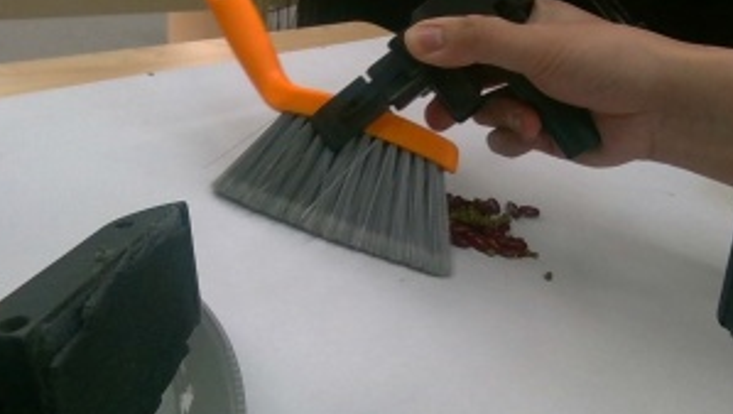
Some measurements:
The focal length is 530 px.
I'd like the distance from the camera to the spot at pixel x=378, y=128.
29.7cm

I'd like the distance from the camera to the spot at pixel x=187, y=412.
18.9cm

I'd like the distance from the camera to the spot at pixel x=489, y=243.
32.0cm

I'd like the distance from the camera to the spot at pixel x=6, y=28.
140.9cm

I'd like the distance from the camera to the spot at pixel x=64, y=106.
37.3cm

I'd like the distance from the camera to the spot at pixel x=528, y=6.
26.3cm

